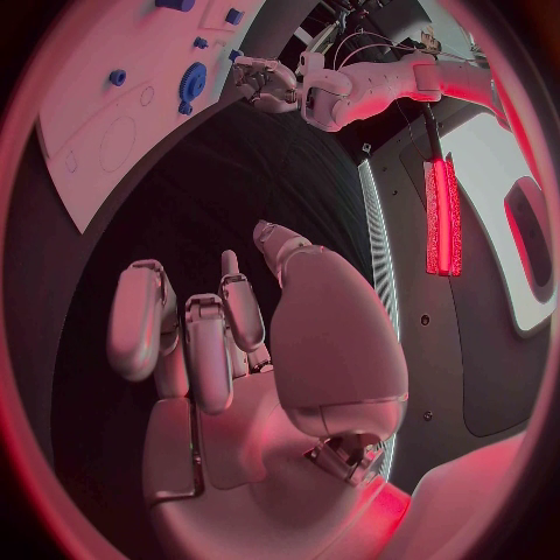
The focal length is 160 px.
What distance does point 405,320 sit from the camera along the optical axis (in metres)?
1.17

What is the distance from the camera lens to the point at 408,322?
44.80 inches

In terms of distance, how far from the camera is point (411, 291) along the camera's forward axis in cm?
120.7

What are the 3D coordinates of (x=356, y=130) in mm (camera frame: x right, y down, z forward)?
(1524, -2257, 2232)

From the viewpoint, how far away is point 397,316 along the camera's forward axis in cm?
124.7

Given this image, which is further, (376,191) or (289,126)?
(376,191)

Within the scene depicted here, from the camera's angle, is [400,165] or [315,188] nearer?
[315,188]

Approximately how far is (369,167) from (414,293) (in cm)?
220.0

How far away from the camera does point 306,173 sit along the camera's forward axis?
3.918 ft

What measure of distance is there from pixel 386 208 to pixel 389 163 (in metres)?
0.81

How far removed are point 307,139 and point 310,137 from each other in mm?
148

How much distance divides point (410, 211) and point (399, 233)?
0.916ft

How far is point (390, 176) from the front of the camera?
6.076ft

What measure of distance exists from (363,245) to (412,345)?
95.3cm

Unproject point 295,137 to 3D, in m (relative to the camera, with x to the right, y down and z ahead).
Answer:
(0.199, -1.111, 1.292)

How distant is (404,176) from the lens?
1605mm

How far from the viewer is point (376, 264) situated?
1.52 m

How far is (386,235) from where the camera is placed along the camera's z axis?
1.67 metres

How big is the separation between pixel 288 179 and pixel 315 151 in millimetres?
774

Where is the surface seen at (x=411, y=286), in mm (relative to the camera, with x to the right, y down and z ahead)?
(1340, 52, 1219)

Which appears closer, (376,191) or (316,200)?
(316,200)
